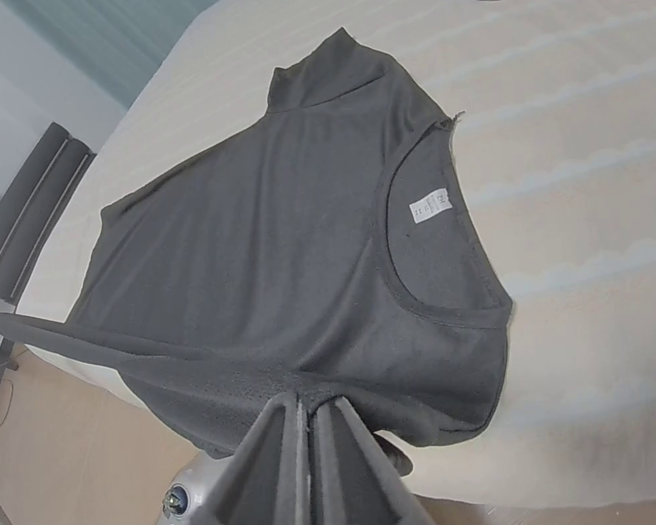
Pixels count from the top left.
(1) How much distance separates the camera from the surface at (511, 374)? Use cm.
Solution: 18.9 cm
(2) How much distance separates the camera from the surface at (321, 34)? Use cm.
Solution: 49.6 cm
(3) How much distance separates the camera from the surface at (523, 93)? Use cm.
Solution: 26.1 cm
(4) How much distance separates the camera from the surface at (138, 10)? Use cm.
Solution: 150.1 cm
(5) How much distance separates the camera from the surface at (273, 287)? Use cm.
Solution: 29.9 cm
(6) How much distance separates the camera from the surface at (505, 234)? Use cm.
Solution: 22.6 cm
